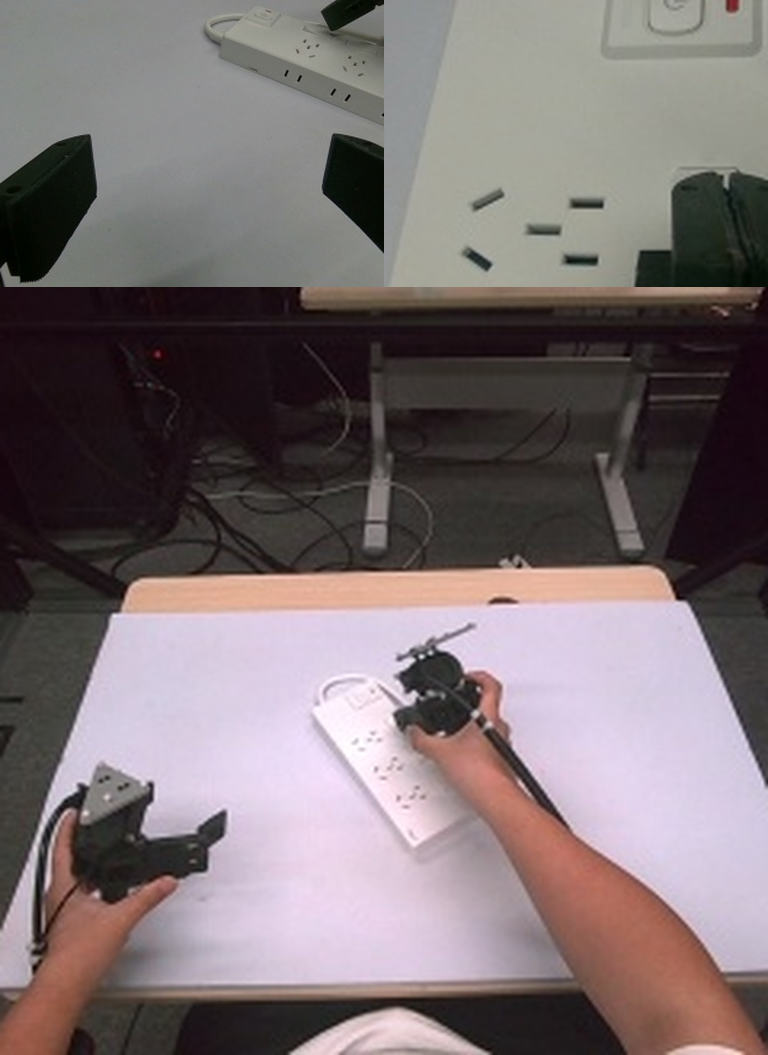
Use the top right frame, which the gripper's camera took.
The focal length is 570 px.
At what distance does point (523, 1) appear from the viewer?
156 millimetres

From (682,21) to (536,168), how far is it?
1.92 inches

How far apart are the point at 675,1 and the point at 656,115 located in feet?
0.10

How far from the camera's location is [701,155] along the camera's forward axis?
122 millimetres

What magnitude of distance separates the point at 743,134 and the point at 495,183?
5.7 centimetres

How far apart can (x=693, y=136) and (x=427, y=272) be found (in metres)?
0.07

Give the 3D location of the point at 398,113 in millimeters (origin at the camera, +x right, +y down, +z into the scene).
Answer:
(-52, -9, 183)

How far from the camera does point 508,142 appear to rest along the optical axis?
5.46 inches

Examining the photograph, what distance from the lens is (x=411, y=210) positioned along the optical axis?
13.9cm

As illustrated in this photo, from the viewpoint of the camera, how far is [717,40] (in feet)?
0.43

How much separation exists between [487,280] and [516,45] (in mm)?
60

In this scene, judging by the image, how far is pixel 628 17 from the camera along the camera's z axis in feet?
0.47

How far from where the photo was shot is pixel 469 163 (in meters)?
0.14

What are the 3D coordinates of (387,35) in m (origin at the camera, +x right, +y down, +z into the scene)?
(-0.059, -0.034, 0.198)

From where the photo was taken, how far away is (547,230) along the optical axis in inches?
4.95

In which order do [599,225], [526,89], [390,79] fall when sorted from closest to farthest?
[599,225] → [526,89] → [390,79]

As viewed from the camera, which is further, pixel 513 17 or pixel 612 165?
pixel 513 17

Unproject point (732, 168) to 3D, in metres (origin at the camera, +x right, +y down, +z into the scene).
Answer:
(0.034, 0.005, 0.119)

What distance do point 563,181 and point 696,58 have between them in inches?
1.68

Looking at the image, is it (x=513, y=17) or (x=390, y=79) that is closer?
(x=513, y=17)

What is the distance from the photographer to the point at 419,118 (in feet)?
0.59

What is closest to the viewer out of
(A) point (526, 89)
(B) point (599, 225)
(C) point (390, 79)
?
(B) point (599, 225)

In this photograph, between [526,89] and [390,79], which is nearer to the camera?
[526,89]
